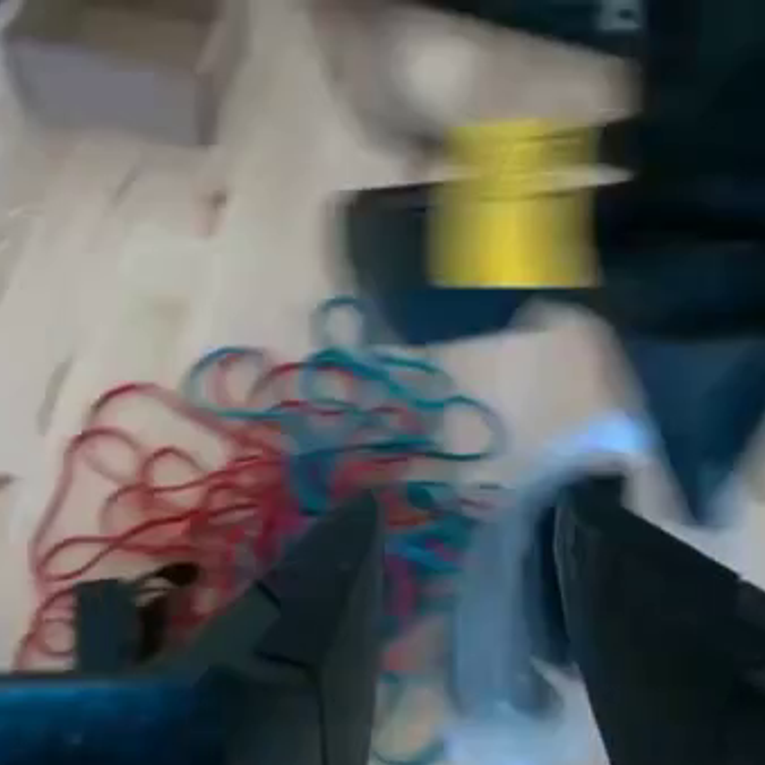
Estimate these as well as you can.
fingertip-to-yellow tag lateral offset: 0.008 m to the right
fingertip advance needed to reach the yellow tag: 0.036 m
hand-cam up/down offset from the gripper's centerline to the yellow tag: 0.041 m up
